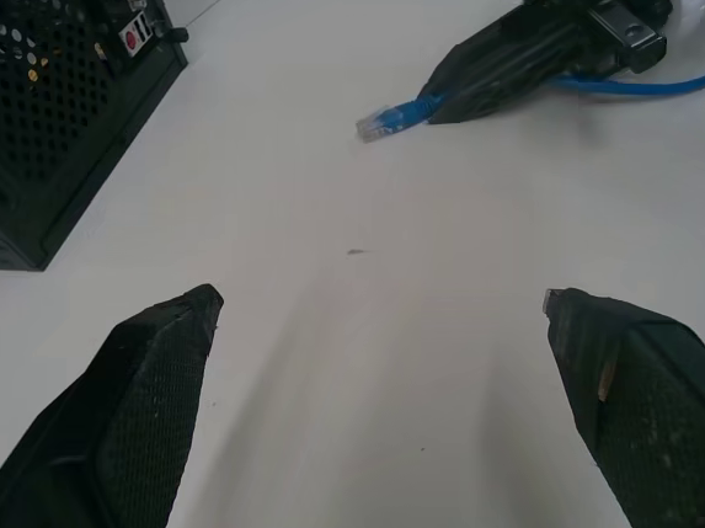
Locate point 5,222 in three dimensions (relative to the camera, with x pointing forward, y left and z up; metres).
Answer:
(0.202, 0.149, 0.018)

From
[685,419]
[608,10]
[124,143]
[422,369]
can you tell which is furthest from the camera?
[124,143]

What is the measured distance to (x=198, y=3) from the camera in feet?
1.26

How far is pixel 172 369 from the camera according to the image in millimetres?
77

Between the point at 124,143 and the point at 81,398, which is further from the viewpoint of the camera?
the point at 124,143

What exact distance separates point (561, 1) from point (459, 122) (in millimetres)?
65

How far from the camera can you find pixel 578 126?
22.2 centimetres

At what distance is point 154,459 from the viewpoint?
7.0 cm

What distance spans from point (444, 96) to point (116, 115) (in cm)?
17.6

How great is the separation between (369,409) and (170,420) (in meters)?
0.09

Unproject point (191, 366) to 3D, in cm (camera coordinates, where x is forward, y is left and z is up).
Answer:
(8.6, 2.9, -1.8)

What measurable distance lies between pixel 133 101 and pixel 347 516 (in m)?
0.25

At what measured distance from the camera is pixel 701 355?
0.222 ft

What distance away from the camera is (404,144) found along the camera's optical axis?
23.4 centimetres

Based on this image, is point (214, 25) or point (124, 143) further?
point (214, 25)

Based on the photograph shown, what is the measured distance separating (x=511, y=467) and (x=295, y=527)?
61 mm

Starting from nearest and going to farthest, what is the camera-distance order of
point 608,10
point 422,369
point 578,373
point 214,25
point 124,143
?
1. point 578,373
2. point 422,369
3. point 608,10
4. point 124,143
5. point 214,25

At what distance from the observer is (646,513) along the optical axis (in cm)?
7.0

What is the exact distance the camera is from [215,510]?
0.14m

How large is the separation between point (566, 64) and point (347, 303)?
143 millimetres

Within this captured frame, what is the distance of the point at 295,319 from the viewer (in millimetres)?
180

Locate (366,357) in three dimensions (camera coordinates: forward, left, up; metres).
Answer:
(0.166, -0.005, -0.032)

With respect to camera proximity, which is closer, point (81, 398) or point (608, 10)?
point (81, 398)
